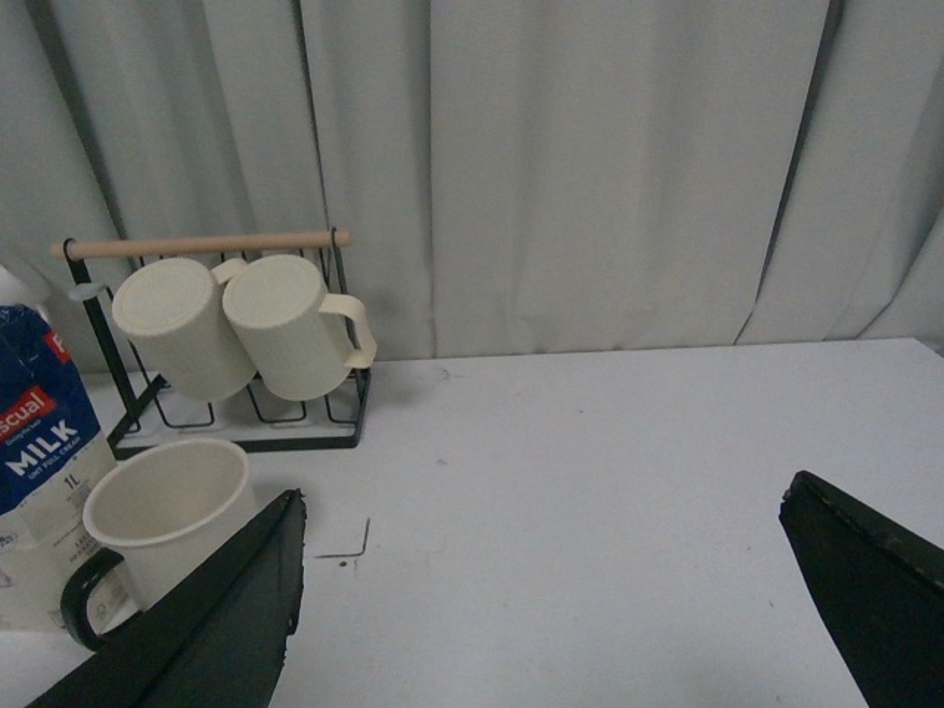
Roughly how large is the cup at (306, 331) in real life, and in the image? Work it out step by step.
Physical size ≈ 11.7 cm
Endpoints: (264, 258), (337, 384)
Apparent size = √((337 - 264)² + (384 - 258)²) = 146 px
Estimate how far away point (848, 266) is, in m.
0.600
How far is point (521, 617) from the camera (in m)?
0.374
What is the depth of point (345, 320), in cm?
49.2
